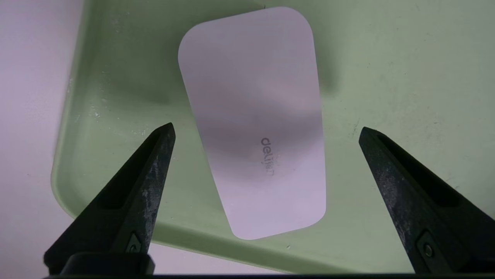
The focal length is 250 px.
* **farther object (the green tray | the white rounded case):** the green tray
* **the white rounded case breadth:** 6.1 cm
